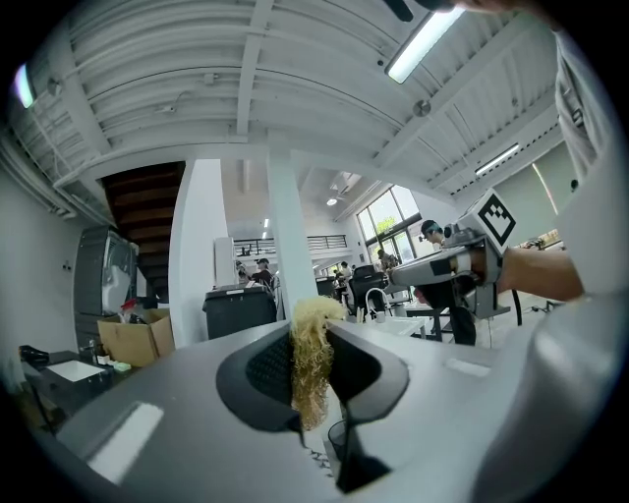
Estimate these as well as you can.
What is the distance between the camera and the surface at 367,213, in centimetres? Its depth is about 699.9 centimetres.
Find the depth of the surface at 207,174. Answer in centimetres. Around 169.4 centimetres.
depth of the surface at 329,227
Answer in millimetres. I'd say 7226 millimetres.
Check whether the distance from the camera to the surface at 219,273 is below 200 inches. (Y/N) Y
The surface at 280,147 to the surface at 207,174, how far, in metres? approx 1.198 metres
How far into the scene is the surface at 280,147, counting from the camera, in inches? Estimated at 51.1 inches.
